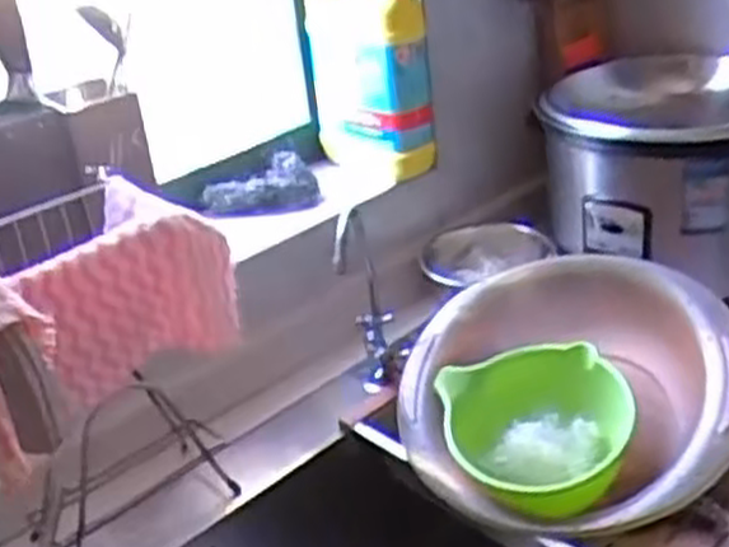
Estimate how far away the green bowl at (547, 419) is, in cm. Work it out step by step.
Endpoints: (442, 429), (634, 429)
Actual size: about 16.6 cm
Apparent size = 634 - 442 = 192 px
Focal length: about 990 px
Depth = focal length * actual size / apparent size = 990 * 16.6 / 192 = 85.6 cm
